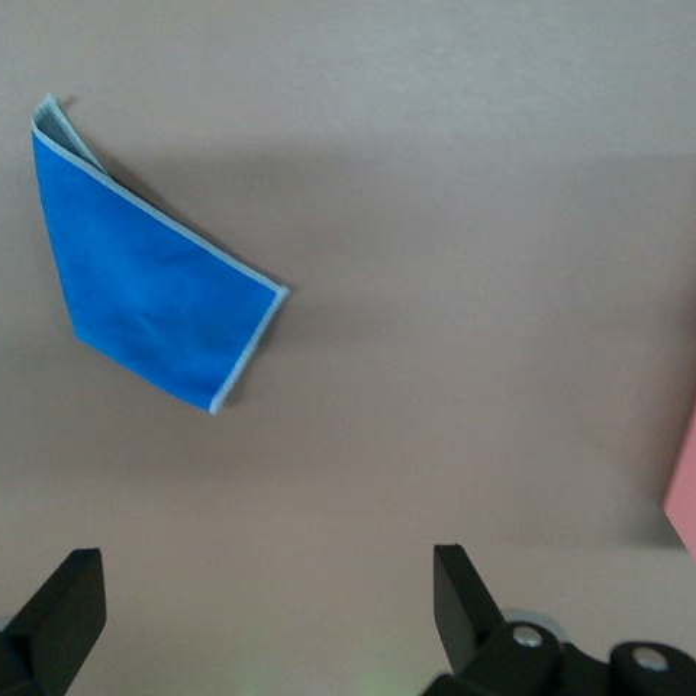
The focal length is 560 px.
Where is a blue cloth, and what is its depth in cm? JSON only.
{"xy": [157, 297], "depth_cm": 43.3}
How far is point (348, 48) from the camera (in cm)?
36.4
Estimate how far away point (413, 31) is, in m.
0.357
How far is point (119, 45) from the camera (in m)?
0.374
